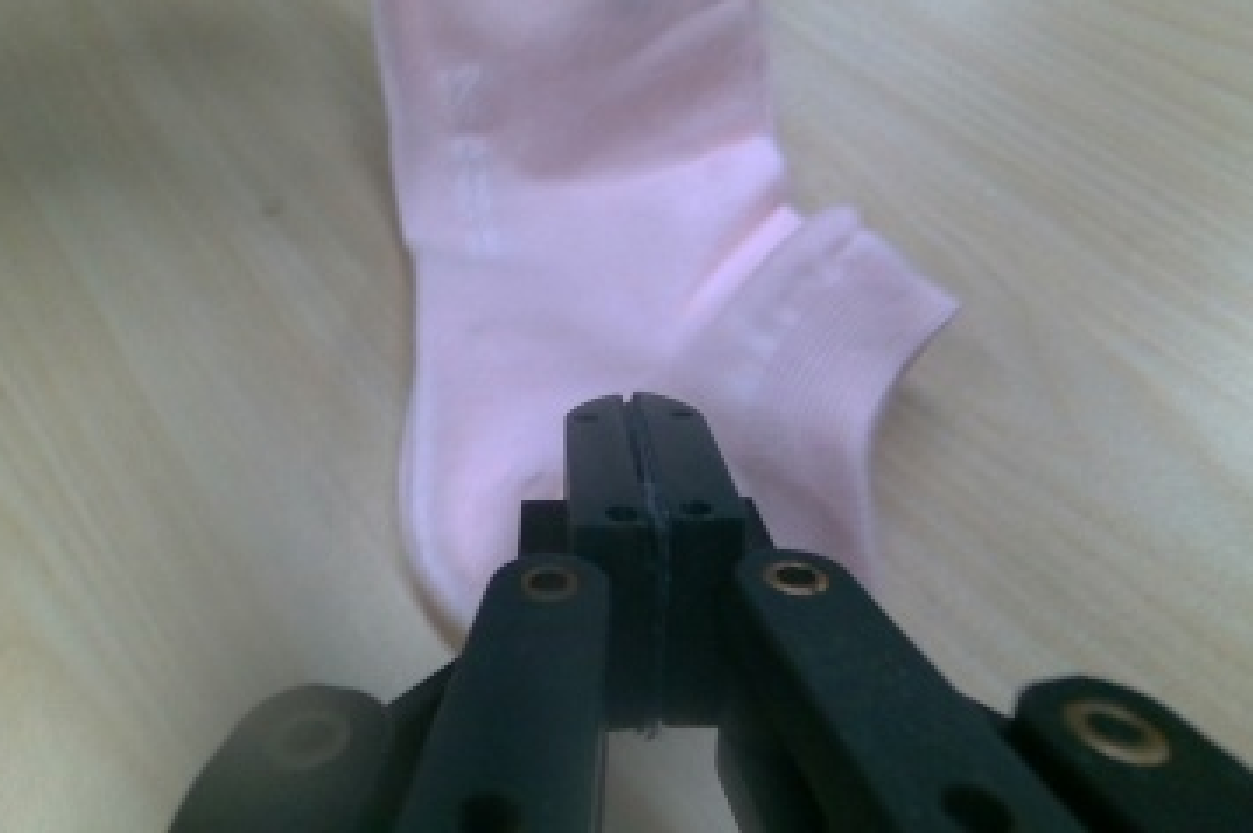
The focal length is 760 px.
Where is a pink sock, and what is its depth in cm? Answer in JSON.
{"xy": [596, 215], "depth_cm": 16.3}
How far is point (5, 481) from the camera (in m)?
0.14
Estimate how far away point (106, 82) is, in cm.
19.7
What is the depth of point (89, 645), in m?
0.12
